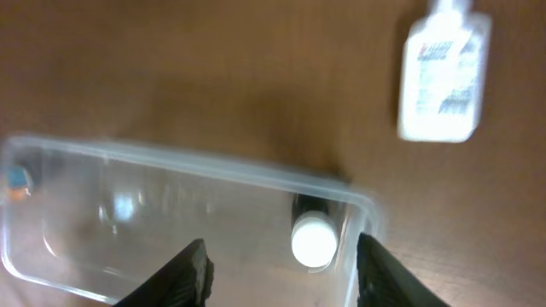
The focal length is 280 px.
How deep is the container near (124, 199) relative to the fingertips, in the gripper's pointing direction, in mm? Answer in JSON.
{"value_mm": 206}
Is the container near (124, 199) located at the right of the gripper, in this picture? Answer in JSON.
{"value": false}
